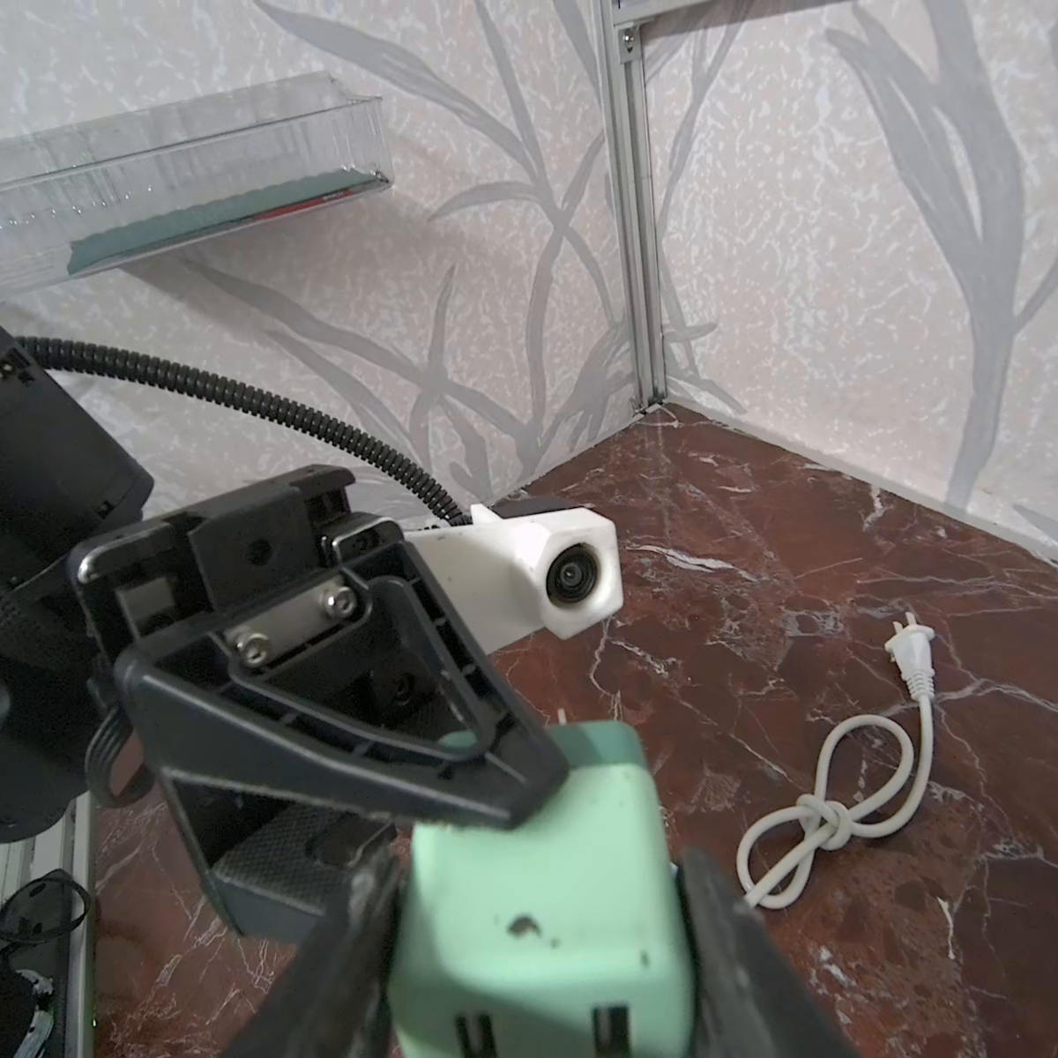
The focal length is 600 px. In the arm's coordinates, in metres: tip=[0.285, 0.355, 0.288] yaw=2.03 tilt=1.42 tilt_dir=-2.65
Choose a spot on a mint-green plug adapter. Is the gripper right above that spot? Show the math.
Mint-green plug adapter: pixel (529, 924)
Spot straight below the gripper: (521, 874)
Offset right in the image ≈ 0.003 m
Offset up in the image ≈ -0.010 m
Image right, in the arm's axes = (cos(yaw), sin(yaw)) = (cos(2.03), sin(2.03)) = (-0.443, 0.896)
Image up, in the arm's axes = (-sin(yaw), cos(yaw)) = (-0.896, -0.443)
Move = offset right * image right + offset up * image up = 0.003 * (-0.443, 0.896) + (-0.010) * (-0.896, -0.443) = (0.008, 0.007) m
Target = tip + move = (0.285, 0.355) + (0.008, 0.007) = (0.293, 0.362) m
Distance to move = sqrt(0.008^2 + 0.007^2) = 0.011 m
Lined up (within 0.02 m)? 0.011 < 0.02, so yes
